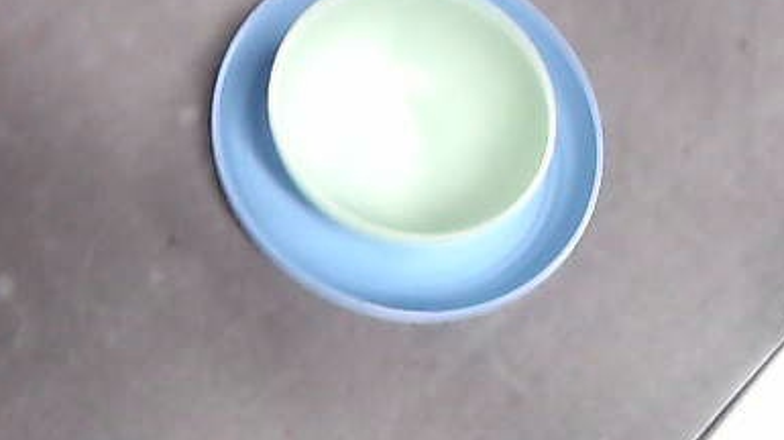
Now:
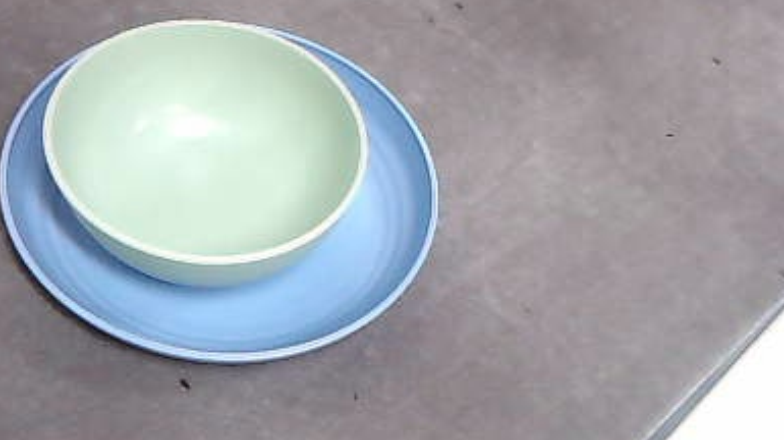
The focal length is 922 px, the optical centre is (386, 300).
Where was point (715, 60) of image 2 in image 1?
[743, 43]
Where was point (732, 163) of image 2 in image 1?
[748, 179]
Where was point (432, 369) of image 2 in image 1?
out of view
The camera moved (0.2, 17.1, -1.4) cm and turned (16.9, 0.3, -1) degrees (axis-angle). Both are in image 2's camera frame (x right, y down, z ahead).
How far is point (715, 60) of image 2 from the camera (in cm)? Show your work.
Same point in image 1: (743, 43)
Lens distortion: small
Corrected for the turn = (743, 43) rotated by (-16.9, -0.3, 1) degrees = (727, 327)
Shift in y = 327 - 60 = 267 px
Pixels from centre = 327 - 300 = 27 px
Depth = (focal length · move down - pixels from centre · move ahead) / shift = (922 · 17.1 - 27 · (-1.4)) / 267 = (15766.2 - (-37.8)) / 267 = 15804 / 267 = 59.2 cm
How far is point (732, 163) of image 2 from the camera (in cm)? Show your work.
Same point in image 1: (748, 179)
Lens distortion: small
Corrected for the turn = (748, 179) rotated by (-16.9, -0.3, 1) degrees = (744, 459)
Shift in y = 459 - 163 = 296 px
Pixels from centre = 459 - 300 = 159 px
Depth = (focal length · move down - pixels from centre · move ahead) / shift = (922 · 17.1 - 159 · (-1.4)) / 296 = (15766.2 - (-222.6)) / 296 = 15988.8 / 296 = 54.0 cm
